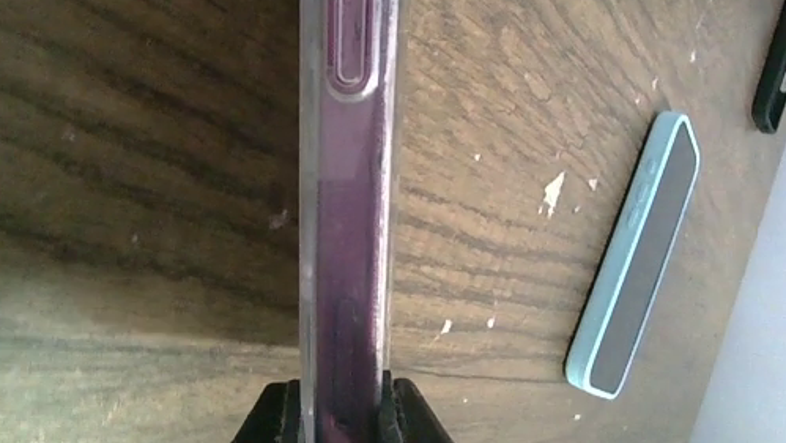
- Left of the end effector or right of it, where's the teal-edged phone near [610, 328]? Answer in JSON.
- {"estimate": "right"}
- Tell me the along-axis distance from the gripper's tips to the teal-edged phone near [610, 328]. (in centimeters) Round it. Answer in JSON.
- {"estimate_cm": 17}
